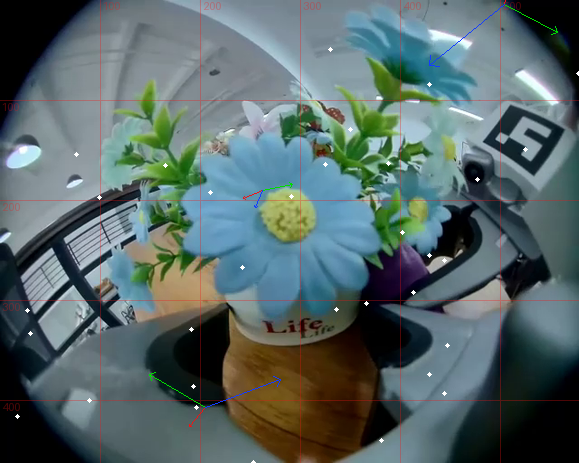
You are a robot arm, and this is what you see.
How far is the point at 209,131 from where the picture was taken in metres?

4.30 meters

